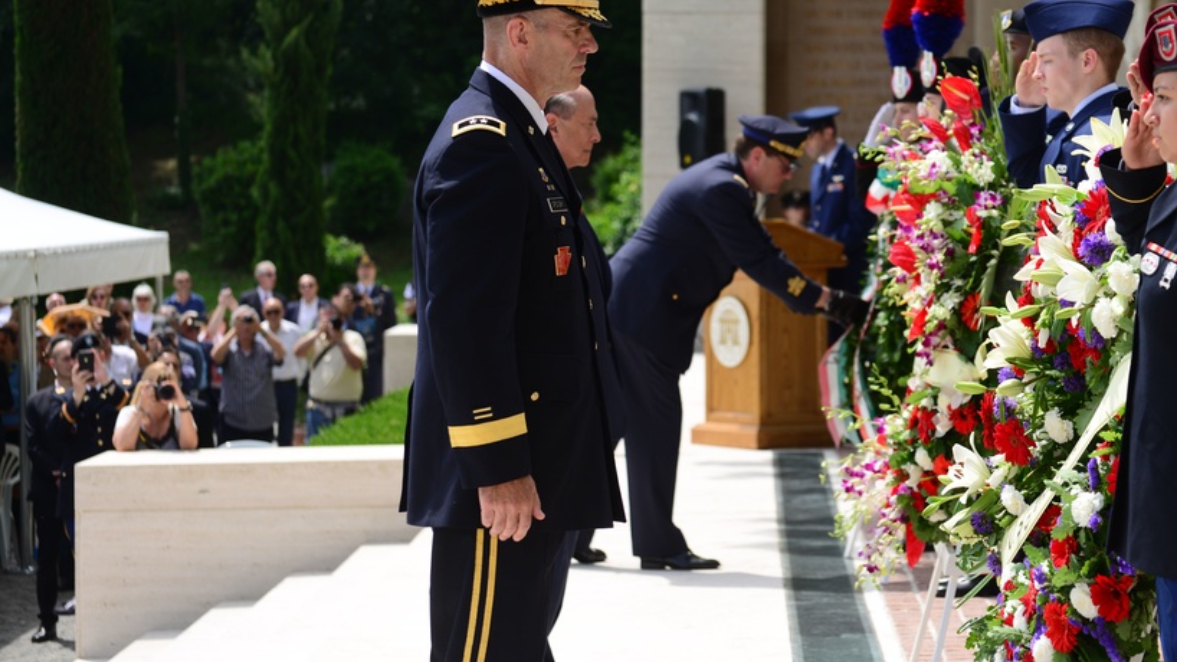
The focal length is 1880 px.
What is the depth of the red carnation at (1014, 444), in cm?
486.3
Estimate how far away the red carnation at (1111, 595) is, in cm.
431.2
